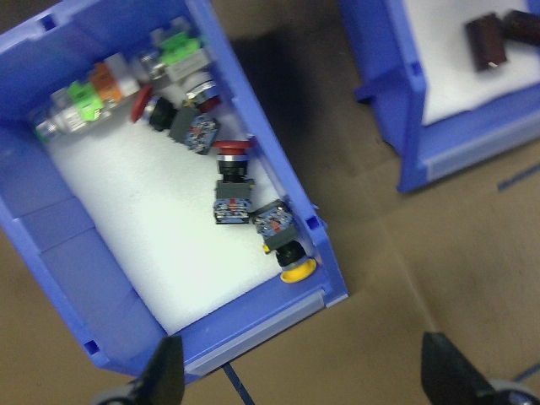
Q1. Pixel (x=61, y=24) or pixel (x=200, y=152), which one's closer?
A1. pixel (x=61, y=24)

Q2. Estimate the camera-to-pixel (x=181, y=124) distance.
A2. roughly 35.5 cm

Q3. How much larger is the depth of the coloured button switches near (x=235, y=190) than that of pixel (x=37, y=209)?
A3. roughly 5.5 cm

